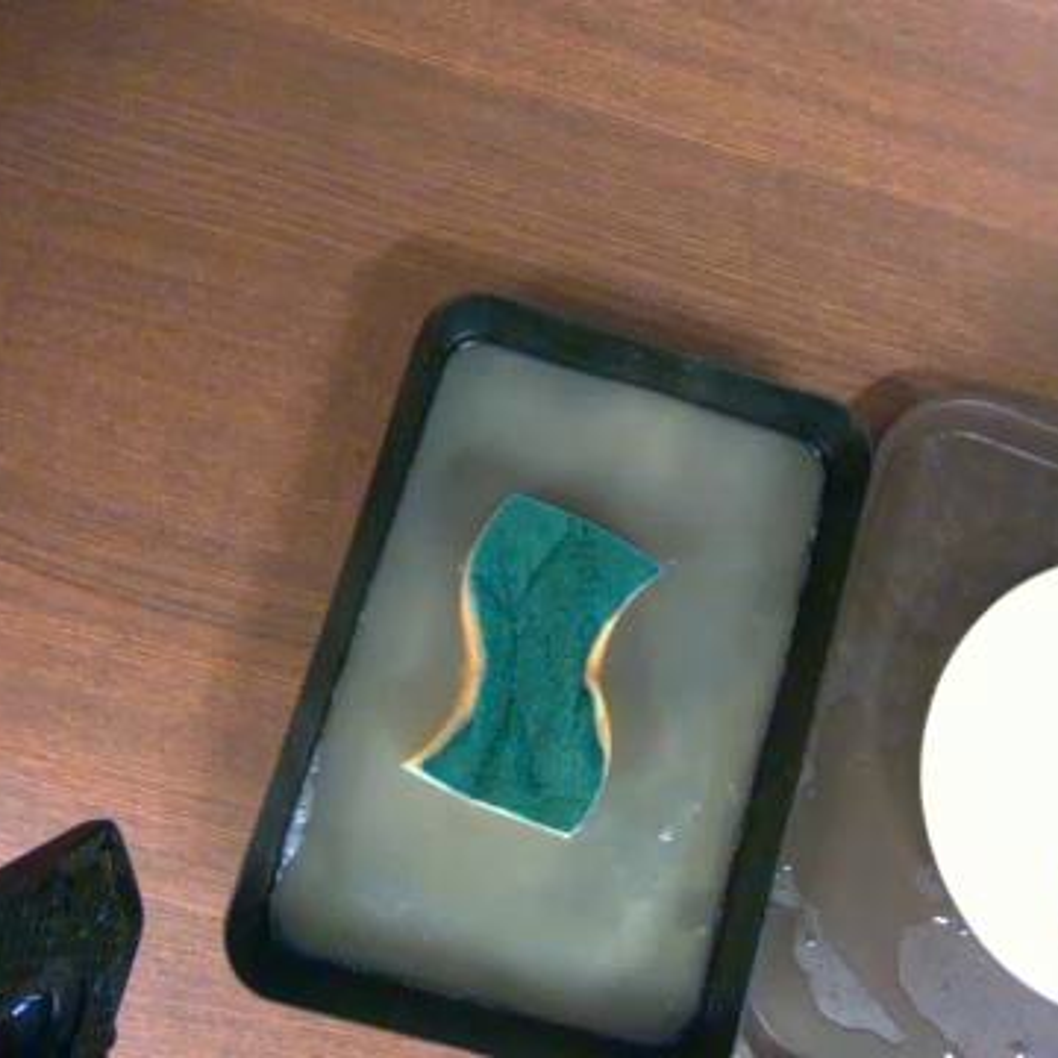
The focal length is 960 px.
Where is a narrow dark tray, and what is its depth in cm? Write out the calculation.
Pixel: (295, 980)
Endpoints: (320, 633), (799, 753)
Apparent size = sqrt((799 - 320)**2 + (753 - 633)**2) = 494 px
True size ~ 19.4 cm
Distance = focal length * true size / apparent size = 960 * 19.4 / 494 = 37.7 cm
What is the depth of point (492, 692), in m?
0.353
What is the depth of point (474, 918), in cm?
37.0
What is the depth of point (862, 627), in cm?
41.2
